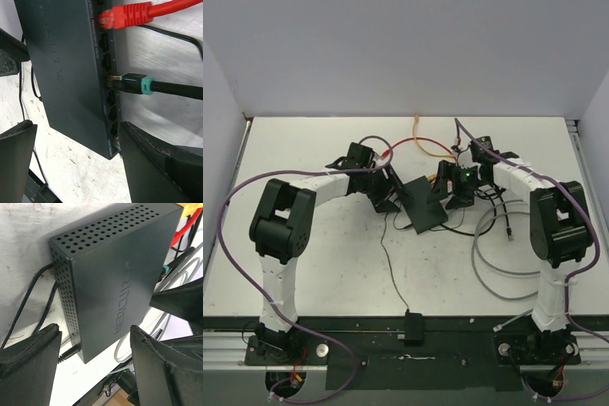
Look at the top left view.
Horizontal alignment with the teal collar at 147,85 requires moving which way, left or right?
right
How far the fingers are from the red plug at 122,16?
0.085 metres
